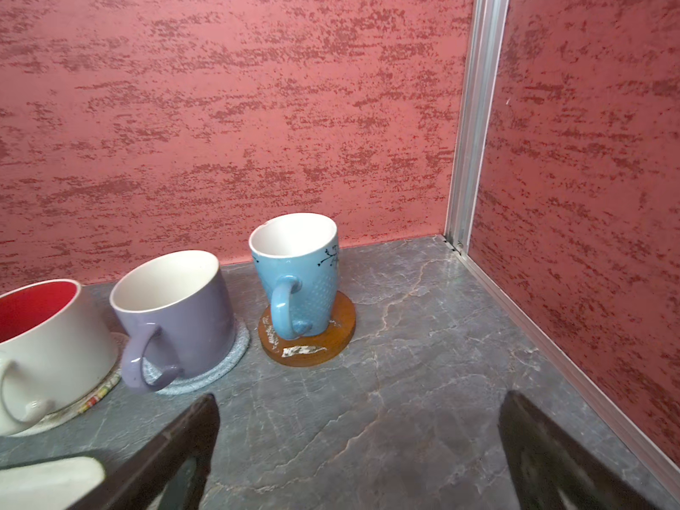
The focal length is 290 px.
1. Range to point x=439, y=80? Tell me briefly.
The estimated depth of point x=439, y=80 from the camera is 0.407 m.
2. Range to point x=179, y=187? Tell me briefly.
The estimated depth of point x=179, y=187 from the camera is 0.420 m.
3. Range to point x=151, y=423? Tell me briefly.
The estimated depth of point x=151, y=423 from the camera is 0.259 m.
4. Range to point x=204, y=204? Tell me briefly.
The estimated depth of point x=204, y=204 from the camera is 0.438 m.
5. Range to point x=97, y=417? Tell me briefly.
The estimated depth of point x=97, y=417 from the camera is 0.268 m.
